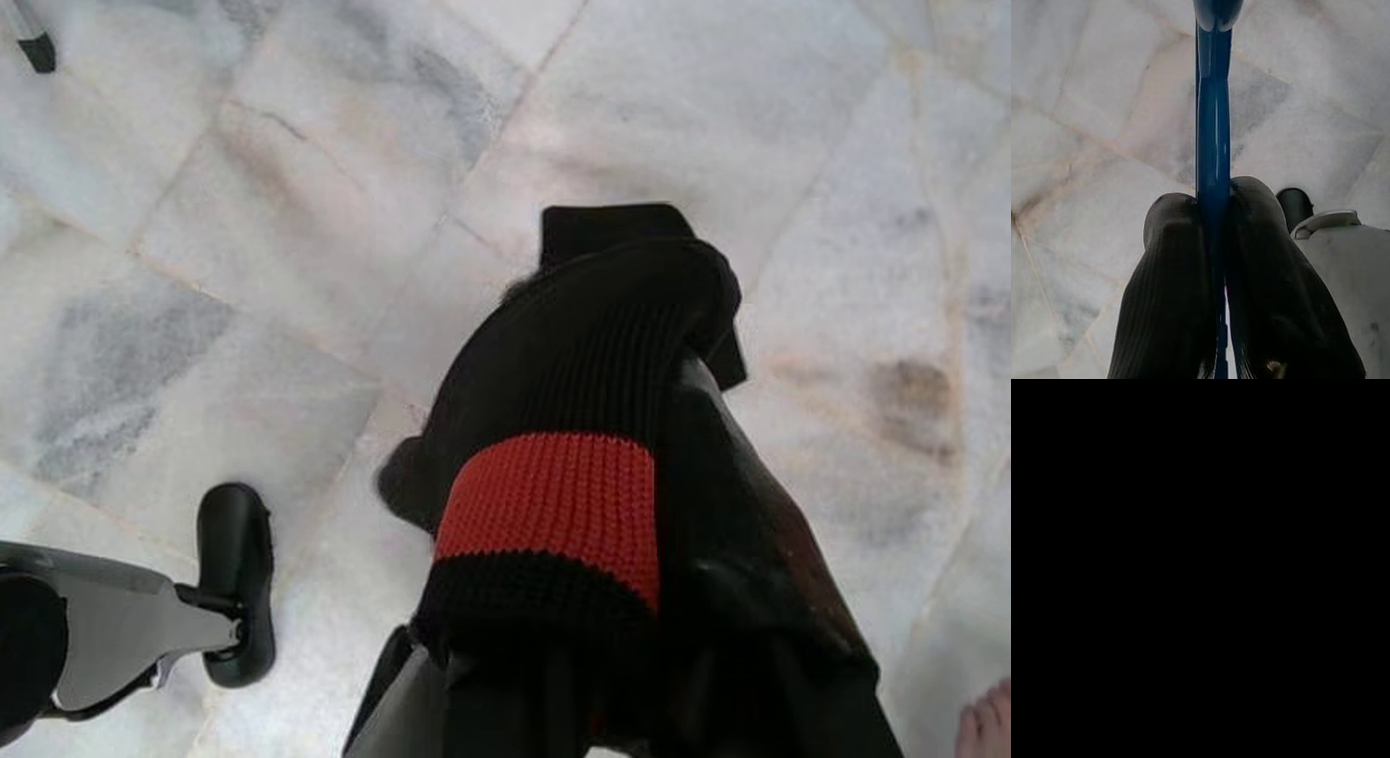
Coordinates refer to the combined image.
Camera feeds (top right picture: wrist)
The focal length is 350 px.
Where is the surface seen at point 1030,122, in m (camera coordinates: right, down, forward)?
(-0.337, -0.133, 0.673)

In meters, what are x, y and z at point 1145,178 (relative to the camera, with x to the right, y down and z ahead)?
(-0.105, -0.021, 0.662)

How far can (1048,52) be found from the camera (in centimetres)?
66.2

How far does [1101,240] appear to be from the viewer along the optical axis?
26.66 inches

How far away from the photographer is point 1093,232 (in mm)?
679

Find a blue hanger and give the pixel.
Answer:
(1213, 108)

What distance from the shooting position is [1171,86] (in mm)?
647

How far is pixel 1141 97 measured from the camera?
65.2cm

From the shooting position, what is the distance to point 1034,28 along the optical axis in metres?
0.664

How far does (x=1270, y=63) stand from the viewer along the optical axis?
632 millimetres

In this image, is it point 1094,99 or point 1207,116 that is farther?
point 1094,99

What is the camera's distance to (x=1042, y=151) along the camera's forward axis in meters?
0.674

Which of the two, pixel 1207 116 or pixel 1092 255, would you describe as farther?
pixel 1092 255

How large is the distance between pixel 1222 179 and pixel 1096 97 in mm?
633

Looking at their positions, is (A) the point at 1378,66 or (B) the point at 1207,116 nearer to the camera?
(B) the point at 1207,116

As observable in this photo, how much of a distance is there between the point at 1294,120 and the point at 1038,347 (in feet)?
2.215

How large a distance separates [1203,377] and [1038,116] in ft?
2.332

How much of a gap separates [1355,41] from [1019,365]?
2.969ft
